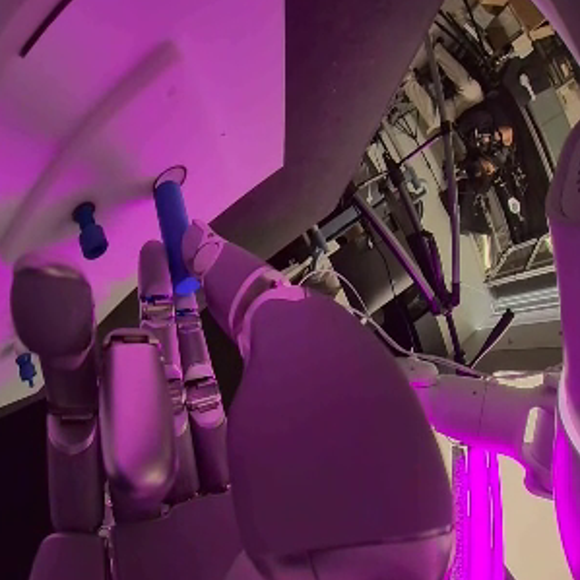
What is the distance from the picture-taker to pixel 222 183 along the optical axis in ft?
0.63

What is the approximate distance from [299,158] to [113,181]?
190 mm

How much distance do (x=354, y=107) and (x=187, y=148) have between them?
0.17 m

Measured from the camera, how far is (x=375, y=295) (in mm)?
1466

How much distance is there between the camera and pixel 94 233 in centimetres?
9.6

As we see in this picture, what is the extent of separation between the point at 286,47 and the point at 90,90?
0.10m

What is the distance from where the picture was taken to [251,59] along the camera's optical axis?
111mm

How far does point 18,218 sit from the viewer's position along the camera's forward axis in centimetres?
7.2

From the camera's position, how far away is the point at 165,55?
0.08m

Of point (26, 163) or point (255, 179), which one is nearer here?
point (26, 163)

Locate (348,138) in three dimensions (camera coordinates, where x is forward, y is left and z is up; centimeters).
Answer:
(29.2, -7.1, 14.2)

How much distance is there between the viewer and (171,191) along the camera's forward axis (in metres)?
0.13

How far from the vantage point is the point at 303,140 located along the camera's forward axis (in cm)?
23.0

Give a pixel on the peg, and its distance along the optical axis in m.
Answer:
(173, 224), 0.123 m

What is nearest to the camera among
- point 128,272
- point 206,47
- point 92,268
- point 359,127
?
point 206,47

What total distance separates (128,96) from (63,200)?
0.158 feet

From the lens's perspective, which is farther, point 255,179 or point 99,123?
point 255,179

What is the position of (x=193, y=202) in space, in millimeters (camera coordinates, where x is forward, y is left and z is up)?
(182, 70, 54)
